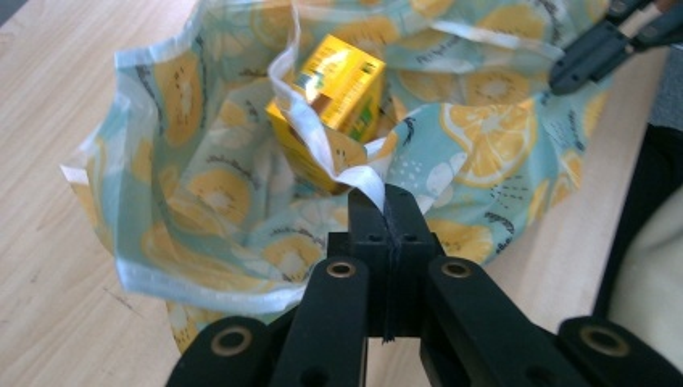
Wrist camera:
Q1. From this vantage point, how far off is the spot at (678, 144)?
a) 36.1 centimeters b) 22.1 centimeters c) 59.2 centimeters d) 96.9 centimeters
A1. a

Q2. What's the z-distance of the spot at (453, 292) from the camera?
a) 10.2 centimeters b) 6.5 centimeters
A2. b

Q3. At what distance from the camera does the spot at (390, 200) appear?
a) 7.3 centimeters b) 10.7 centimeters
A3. b

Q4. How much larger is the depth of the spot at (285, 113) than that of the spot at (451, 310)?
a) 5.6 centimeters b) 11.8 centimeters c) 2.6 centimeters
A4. b

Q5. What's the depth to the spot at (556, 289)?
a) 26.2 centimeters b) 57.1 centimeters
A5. a

